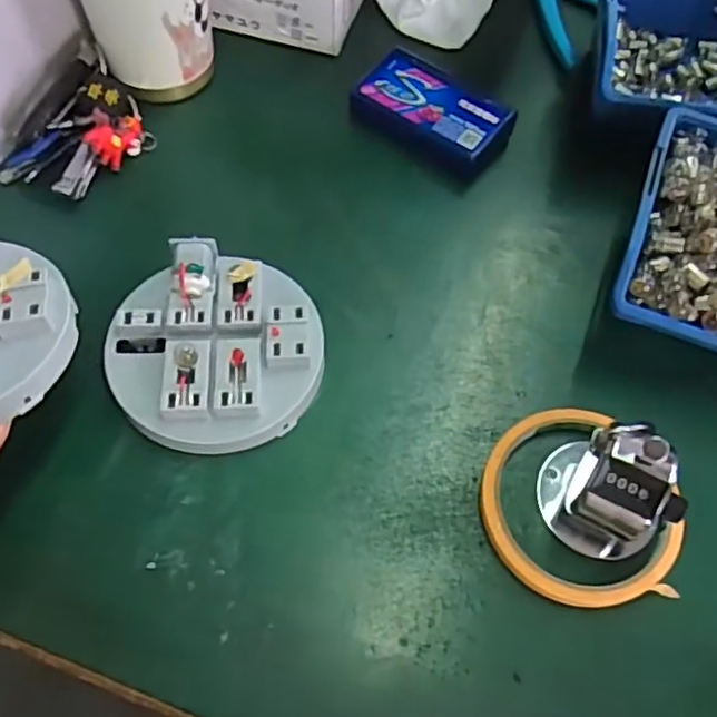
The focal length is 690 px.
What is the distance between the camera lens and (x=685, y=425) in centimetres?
34.5

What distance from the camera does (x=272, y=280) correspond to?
34.6 cm

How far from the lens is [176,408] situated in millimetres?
310

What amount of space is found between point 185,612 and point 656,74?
0.415 meters

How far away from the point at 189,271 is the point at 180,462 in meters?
0.093

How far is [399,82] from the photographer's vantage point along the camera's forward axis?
419 mm

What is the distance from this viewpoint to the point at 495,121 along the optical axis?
40.7cm

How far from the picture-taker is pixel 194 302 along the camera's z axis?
33.8 centimetres

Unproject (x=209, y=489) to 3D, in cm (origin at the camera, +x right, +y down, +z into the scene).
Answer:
(-6.9, 6.0, 31.6)

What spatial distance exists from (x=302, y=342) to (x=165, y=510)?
0.326 ft

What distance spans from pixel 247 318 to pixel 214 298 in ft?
0.072

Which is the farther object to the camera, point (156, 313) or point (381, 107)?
point (381, 107)

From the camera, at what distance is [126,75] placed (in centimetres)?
41.7

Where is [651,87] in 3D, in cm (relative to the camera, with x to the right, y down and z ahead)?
(18.2, -16.9, 42.7)

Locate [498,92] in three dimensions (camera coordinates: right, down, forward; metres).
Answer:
(0.094, -0.179, 0.462)

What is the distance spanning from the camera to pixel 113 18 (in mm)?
388

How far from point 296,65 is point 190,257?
0.634 ft

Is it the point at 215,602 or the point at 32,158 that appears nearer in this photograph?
the point at 215,602

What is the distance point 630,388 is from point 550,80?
0.232 m

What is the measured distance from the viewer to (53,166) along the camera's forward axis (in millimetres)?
397

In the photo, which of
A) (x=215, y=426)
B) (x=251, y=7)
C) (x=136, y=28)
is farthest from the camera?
(x=251, y=7)

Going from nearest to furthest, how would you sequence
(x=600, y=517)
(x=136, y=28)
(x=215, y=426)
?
(x=600, y=517), (x=215, y=426), (x=136, y=28)
